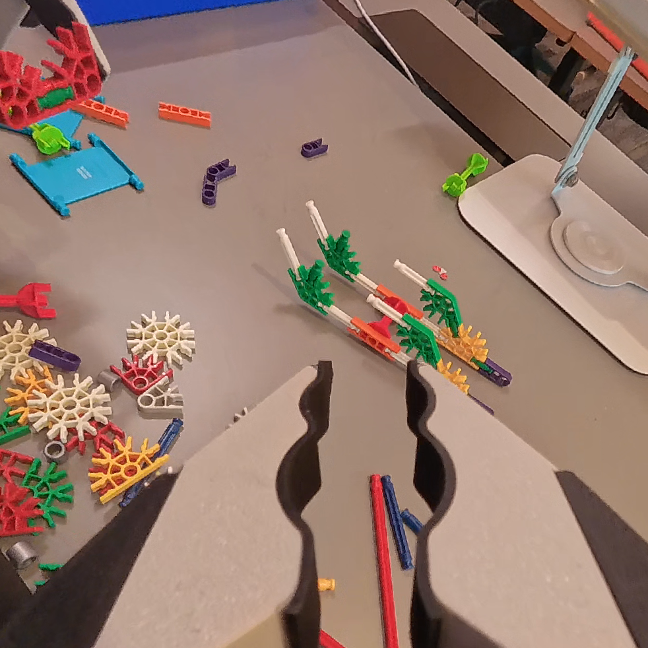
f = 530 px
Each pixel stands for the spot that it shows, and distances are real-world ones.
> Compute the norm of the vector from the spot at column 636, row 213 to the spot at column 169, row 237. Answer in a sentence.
The actual distance between the spot at column 636, row 213 and the spot at column 169, row 237 is close to 45.6 cm.
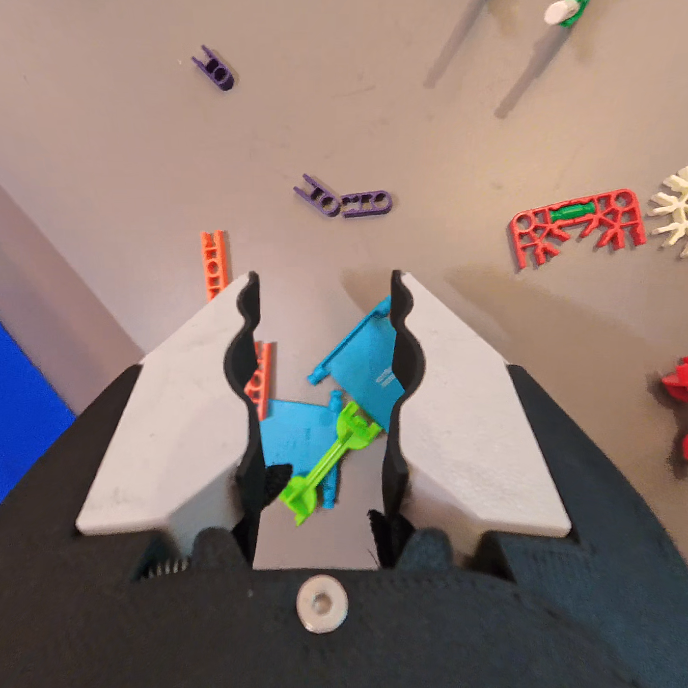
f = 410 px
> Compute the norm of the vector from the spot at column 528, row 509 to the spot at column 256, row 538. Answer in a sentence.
The actual distance between the spot at column 528, row 509 and the spot at column 256, row 538 is close to 17.5 cm.
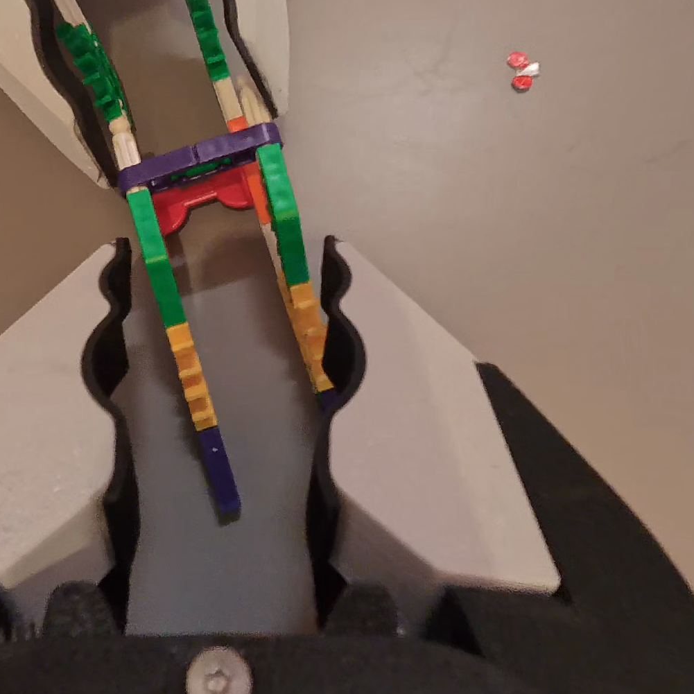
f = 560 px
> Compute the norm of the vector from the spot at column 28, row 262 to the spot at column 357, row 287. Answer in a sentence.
The actual distance between the spot at column 28, row 262 and the spot at column 357, row 287 is close to 12.7 cm.
